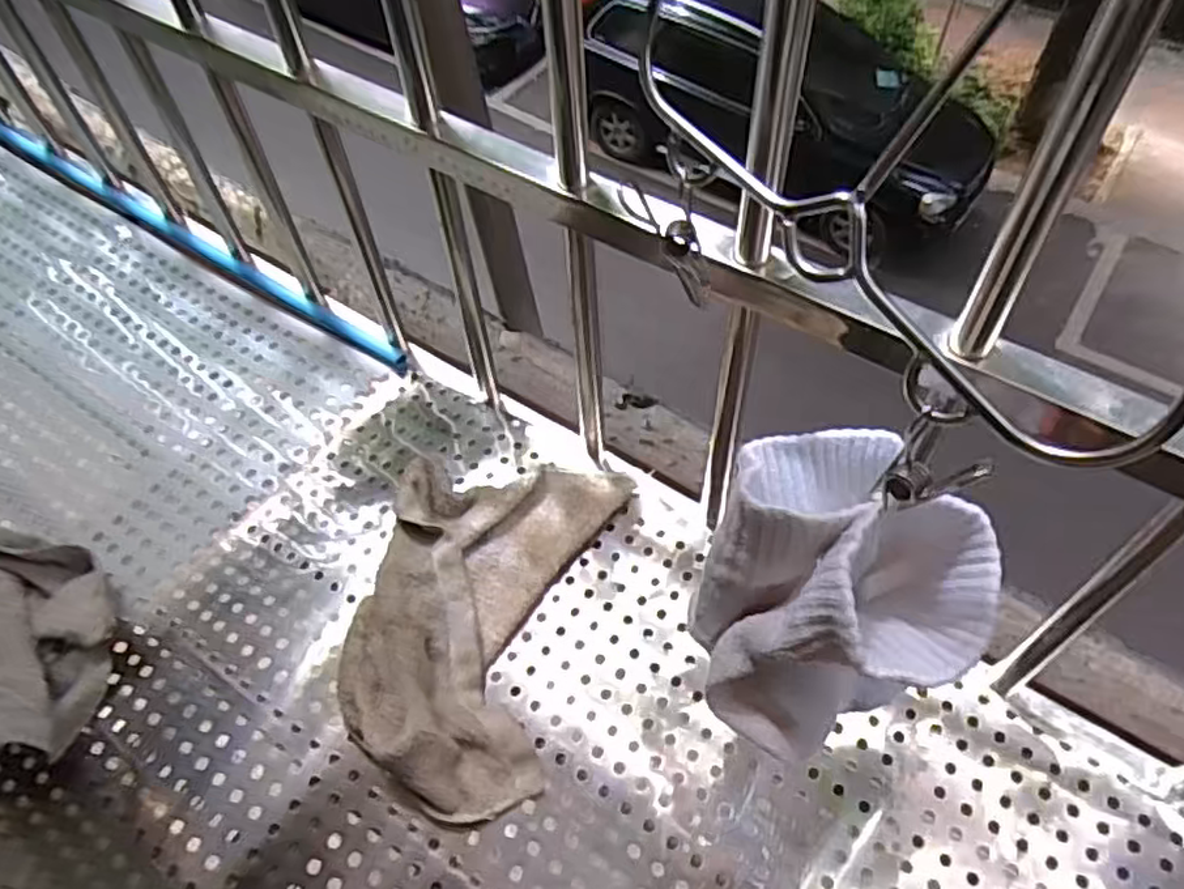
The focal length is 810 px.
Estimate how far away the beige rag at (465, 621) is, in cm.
59.7
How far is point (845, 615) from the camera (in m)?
0.255
